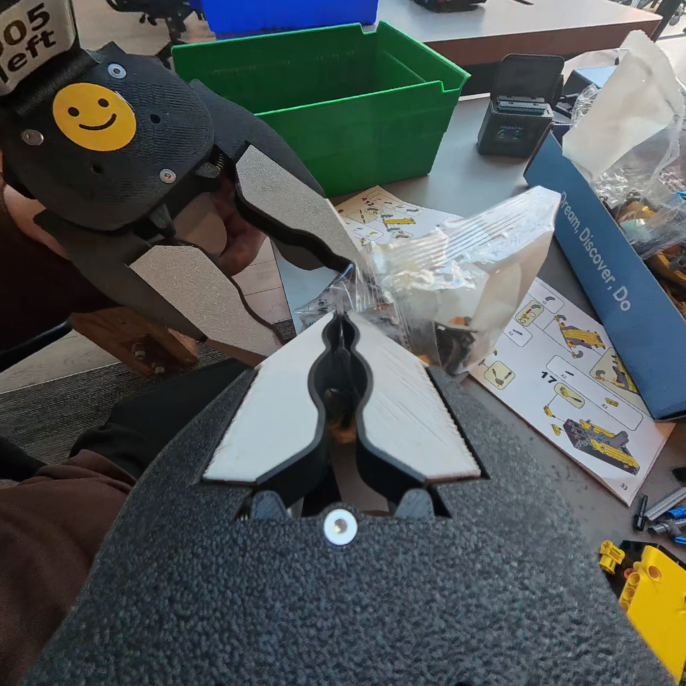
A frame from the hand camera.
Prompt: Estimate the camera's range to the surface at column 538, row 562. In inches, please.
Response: 2.0 inches.

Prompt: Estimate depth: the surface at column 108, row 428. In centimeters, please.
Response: 33.1 centimeters.

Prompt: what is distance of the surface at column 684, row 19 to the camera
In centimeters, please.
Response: 284.6 centimeters.

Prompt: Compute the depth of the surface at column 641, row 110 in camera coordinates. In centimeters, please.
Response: 20.5 centimeters.

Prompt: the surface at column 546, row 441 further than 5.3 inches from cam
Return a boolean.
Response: True

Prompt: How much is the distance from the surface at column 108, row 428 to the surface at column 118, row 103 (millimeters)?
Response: 344 millimeters.

